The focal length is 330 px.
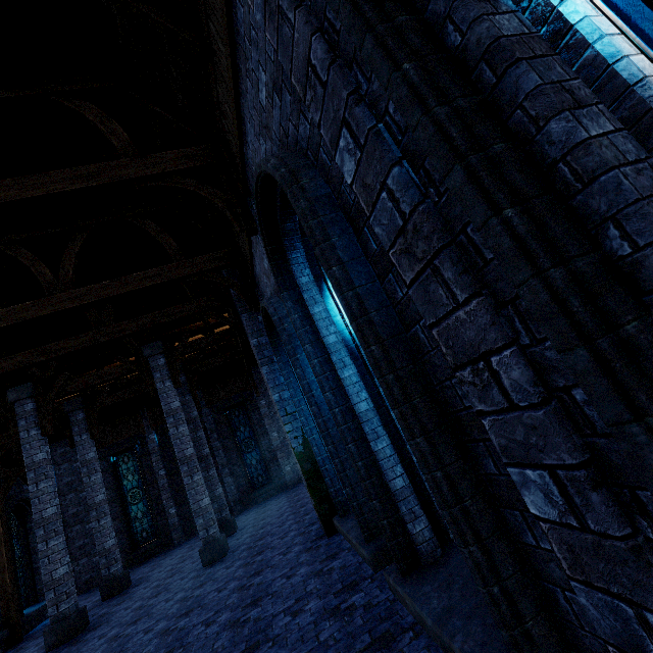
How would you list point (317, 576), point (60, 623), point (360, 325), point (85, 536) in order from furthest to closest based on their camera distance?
point (85, 536) > point (60, 623) > point (317, 576) > point (360, 325)

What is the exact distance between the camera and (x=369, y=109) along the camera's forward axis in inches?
64.7

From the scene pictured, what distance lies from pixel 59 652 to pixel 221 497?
223 inches

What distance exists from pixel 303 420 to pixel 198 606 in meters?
4.53

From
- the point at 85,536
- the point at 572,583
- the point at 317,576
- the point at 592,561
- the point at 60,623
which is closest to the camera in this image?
the point at 592,561

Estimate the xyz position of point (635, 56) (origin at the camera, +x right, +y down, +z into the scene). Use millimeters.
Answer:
(947, -828, 1002)

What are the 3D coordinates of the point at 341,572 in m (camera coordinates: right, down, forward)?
(0.24, 4.03, 5.34)

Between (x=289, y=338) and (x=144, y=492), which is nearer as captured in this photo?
(x=289, y=338)

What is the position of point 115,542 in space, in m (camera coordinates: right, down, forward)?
(-7.82, 8.01, 12.12)

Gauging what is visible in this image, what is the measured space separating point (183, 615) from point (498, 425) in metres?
8.35

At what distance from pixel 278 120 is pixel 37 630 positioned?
1824cm

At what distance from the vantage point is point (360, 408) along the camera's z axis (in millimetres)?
3523

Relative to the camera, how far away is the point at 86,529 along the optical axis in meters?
15.7

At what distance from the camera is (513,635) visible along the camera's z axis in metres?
1.63

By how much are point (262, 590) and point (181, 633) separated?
1.56 m

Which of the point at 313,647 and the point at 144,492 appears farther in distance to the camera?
the point at 144,492

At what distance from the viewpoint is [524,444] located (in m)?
1.37

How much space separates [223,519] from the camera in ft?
41.7

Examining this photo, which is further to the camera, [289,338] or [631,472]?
[289,338]

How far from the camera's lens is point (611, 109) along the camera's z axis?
1034 millimetres

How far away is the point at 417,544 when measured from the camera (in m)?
3.16

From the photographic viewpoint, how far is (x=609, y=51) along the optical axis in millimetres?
1005

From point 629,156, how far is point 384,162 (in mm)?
975
